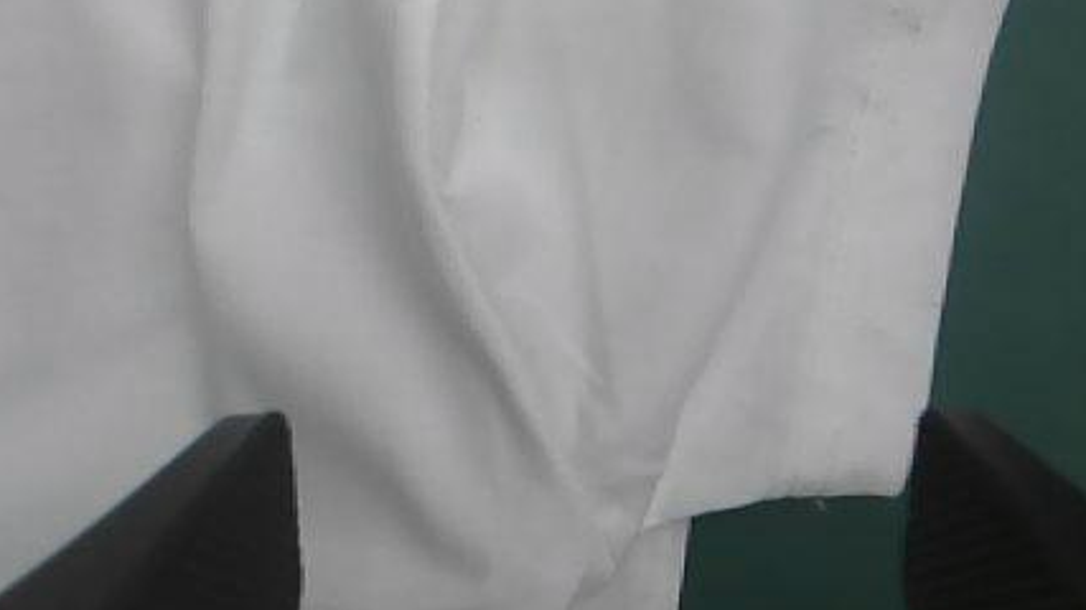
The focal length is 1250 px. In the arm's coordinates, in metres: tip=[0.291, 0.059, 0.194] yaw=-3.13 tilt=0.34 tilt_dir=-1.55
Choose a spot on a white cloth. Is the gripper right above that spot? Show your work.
White cloth: pixel (426, 39)
Where the gripper would land: (588, 332)
Offset right in the picture ~ -0.028 m
Offset up in the picture ~ 0.052 m
Picture right, in the arm's axes = (cos(yaw), sin(yaw)) = (cos(-3.13), sin(-3.13)) = (-1.000, -0.012)
Picture up, in the arm's axes = (-sin(yaw), cos(yaw)) = (0.012, -1.000)
Move = offset right * picture right + offset up * picture up = -0.028 * (-1.000, -0.012) + 0.052 * (0.012, -1.000) = (0.029, -0.052) m
New position = tip + move = (0.291, 0.059) + (0.029, -0.052) = (0.320, 0.007) m
Length of the move = sqrt(0.029**2 + (-0.052)**2) = 0.060 m
Lined up (within 0.02 m)? 0.060 >= 0.02, so no
